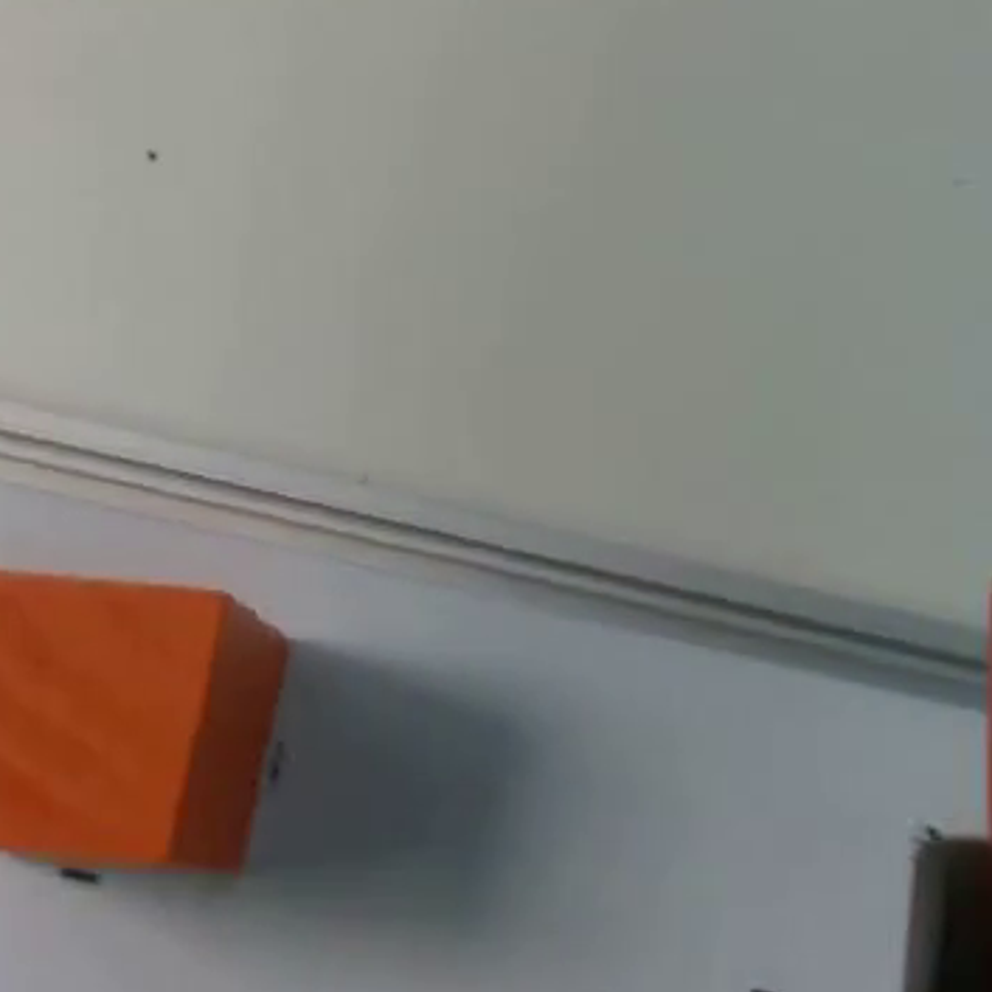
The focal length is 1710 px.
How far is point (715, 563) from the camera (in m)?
0.356
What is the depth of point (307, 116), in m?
0.376
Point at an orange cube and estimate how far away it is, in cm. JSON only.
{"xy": [94, 712], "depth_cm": 29.3}
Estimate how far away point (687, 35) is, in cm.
38.1
